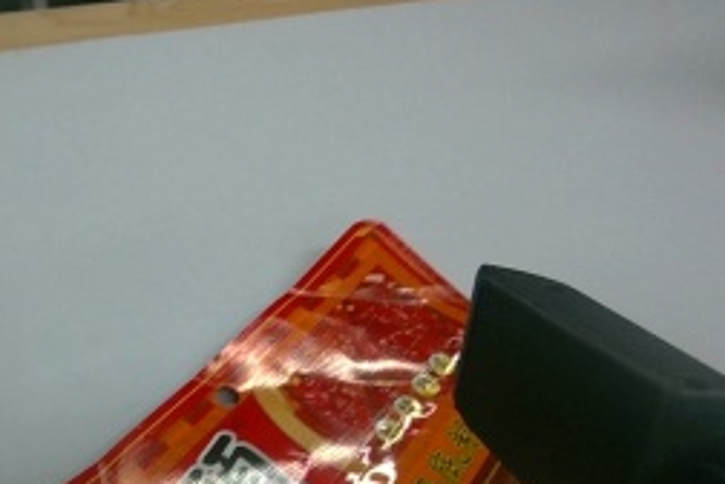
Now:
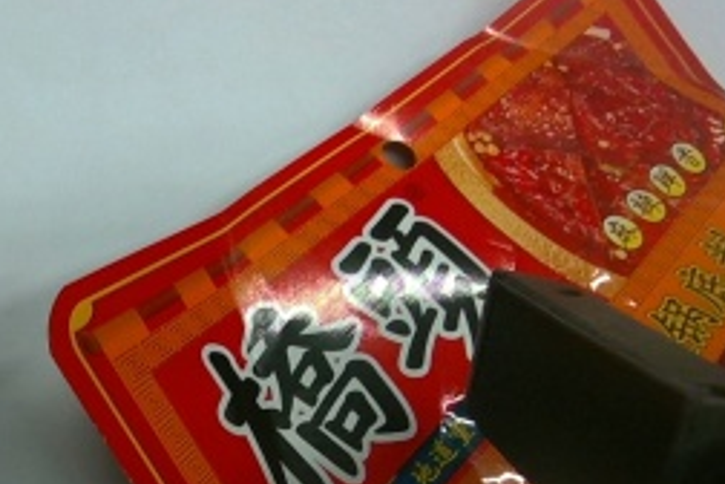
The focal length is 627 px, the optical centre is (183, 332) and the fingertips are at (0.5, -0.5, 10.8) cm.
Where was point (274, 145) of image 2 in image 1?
[138, 402]
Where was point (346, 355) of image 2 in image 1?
out of view
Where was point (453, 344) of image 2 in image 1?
out of view
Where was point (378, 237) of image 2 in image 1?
[208, 463]
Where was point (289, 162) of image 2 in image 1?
[146, 416]
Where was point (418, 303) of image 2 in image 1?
out of view
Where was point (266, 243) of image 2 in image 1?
[128, 480]
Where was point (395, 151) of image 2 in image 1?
[225, 393]
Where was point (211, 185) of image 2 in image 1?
[88, 443]
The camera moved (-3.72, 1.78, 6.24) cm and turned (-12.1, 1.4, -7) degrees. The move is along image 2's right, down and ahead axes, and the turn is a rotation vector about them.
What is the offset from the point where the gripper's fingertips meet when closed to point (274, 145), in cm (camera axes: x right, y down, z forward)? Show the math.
Match in image 1: (138, 402)
Lens distortion: small
Corrected for the turn = (138, 402) rotated by (12.1, -1.4, 7) degrees = (122, 262)
Parallax in x = 122 − 274 = -152 px
Pixels from centre = 122 − 183 = -61 px
Depth = (focal length × move right − pixels from centre × move ahead) ÷ parallax = (627 × (-3.72) − (-61) × 6.24) ÷ (-152) = (-2332.44 − (-380.64)) ÷ (-152) = -1951.8 ÷ (-152) = 12.8 cm
Right of the camera = (x − centre x) × depth ÷ focal length = (274 − 183) × 12.8 ÷ 627 = 1.9 cm
Down from the camera = (y − centre y) × depth ÷ focal length = (145 − 332) × 12.8 ÷ 627 = -3.8 cm
From the fingertips = (right, down, depth) − fingertips = (1.9, -3.8, 12.8) − (0.5, -0.5, 10.8) = (1.4, -3.3, 2.0) cm
Would closing now pinch that exact spot? no
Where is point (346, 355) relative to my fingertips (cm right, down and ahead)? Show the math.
Match in image 1: out of view, so can't triangulate
Depth ≈ 10.8 cm
Right of the camera = (x − centre x) × depth ÷ focal length = (346 − 183) × 10.8 ÷ 627 = 2.8 cm
Down from the camera = (y − centre y) × depth ÷ focal length = (355 − 332) × 10.8 ÷ 627 = 0.4 cm
From the fingertips = (right, down, depth) − fingertips = (2.8, 0.4, 10.8) − (0.5, -0.5, 10.8) = (2.3, 0.9, 0.0) cm
Would closing now pinch that exact spot? maybe
